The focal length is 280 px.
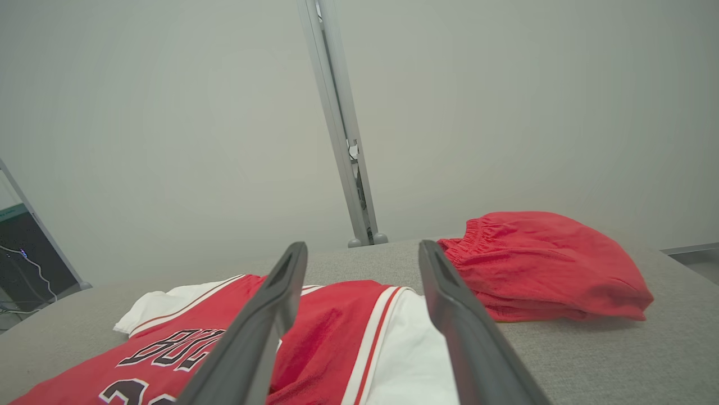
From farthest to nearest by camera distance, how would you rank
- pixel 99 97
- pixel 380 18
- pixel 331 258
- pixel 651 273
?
pixel 99 97, pixel 380 18, pixel 331 258, pixel 651 273

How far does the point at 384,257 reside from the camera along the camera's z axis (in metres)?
0.415

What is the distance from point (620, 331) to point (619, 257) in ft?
0.208

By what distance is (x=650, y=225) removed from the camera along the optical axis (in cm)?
68.9

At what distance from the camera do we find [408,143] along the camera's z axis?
678 mm

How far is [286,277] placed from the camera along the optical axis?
3.40 inches

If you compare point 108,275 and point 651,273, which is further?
point 108,275

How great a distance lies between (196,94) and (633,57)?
3.214ft

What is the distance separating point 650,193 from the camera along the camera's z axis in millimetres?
657

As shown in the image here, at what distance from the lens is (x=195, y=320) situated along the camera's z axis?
0.314 metres

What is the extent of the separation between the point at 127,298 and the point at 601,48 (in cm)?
103.1

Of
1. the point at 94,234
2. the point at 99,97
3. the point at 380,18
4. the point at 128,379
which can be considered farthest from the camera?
the point at 94,234

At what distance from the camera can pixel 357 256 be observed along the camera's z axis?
43.9 centimetres

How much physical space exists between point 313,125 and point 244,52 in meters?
0.222

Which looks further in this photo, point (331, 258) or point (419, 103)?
point (419, 103)

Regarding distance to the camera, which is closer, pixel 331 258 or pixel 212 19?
pixel 331 258

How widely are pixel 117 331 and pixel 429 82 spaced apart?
70.6 centimetres

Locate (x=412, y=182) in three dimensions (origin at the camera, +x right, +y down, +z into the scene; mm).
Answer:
(136, -51, 716)

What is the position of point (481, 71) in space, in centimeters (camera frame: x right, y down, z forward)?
(26.5, -28.7, 60.0)

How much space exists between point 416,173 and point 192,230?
2.160 ft

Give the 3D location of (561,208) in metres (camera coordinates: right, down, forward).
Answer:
(0.513, 0.014, 0.696)

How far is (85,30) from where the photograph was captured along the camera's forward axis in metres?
0.617

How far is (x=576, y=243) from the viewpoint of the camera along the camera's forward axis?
0.288 meters
